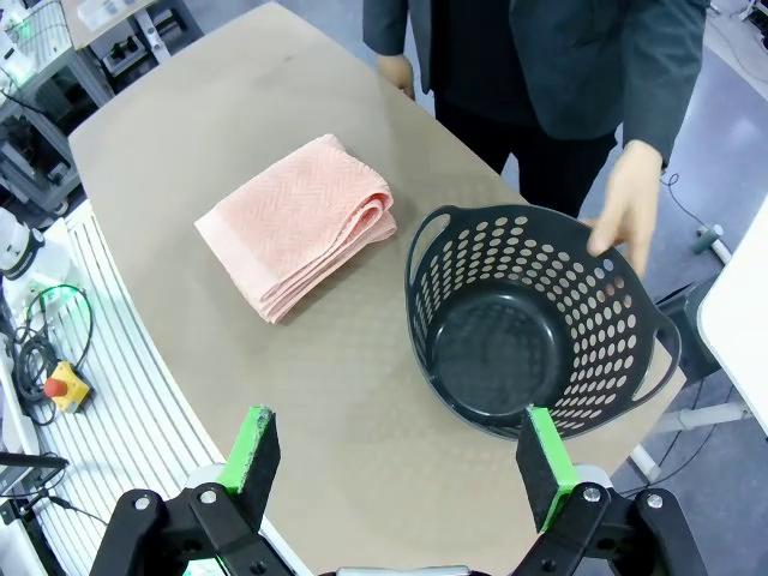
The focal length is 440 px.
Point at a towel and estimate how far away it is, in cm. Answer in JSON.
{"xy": [297, 221], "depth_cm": 59.7}
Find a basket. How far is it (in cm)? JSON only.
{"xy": [521, 318], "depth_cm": 59.0}
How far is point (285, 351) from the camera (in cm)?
59.8
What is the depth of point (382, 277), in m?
0.627
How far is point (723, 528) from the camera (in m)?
1.193
